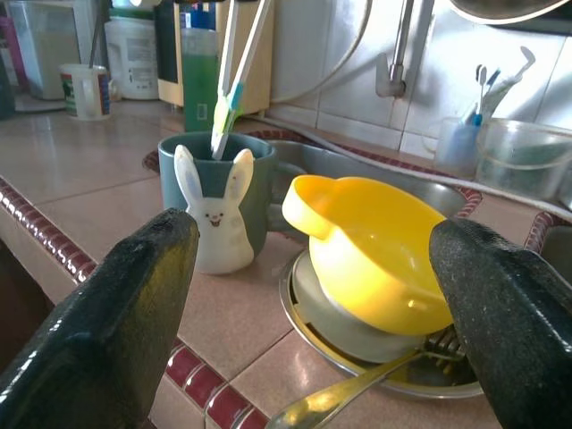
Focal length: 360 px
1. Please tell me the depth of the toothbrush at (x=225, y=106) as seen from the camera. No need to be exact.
248 mm
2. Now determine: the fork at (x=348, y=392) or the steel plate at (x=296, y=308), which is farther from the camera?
the steel plate
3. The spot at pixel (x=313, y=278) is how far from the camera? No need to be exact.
218 mm
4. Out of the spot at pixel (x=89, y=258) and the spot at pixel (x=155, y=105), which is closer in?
the spot at pixel (x=89, y=258)
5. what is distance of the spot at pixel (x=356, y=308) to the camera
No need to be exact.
191 mm
